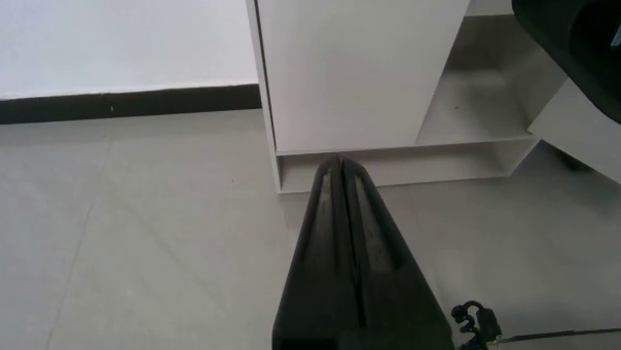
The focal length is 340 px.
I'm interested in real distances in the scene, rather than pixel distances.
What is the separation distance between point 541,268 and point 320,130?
51.7 centimetres

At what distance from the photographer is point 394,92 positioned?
0.529m

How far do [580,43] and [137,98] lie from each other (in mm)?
816

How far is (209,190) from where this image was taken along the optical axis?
2.381 feet

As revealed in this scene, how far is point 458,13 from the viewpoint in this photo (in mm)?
429

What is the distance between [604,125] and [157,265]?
81.9 centimetres

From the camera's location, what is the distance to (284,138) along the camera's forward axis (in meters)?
0.583

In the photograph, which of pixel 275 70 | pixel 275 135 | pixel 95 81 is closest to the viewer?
pixel 275 70

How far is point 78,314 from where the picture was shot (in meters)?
0.580

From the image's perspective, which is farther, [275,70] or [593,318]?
[593,318]

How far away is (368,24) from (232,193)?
444mm

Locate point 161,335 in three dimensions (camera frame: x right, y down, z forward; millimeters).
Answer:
(-254, 273, 564)

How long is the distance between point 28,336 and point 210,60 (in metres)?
0.613

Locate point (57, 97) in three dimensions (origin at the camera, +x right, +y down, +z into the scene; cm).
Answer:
(-57.8, -17.7, 76.4)

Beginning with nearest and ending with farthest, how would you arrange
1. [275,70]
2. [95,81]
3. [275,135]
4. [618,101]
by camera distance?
[618,101]
[275,70]
[275,135]
[95,81]

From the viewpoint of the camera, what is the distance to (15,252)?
0.641 metres

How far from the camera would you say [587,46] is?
316 millimetres

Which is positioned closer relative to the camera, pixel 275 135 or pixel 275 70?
pixel 275 70

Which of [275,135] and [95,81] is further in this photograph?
[95,81]

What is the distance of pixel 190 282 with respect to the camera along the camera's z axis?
0.616 meters

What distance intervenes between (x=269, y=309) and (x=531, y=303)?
19.04 inches

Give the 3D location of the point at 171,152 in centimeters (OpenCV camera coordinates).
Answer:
(-32.3, -5.1, 77.6)

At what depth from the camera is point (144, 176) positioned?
74.0 centimetres
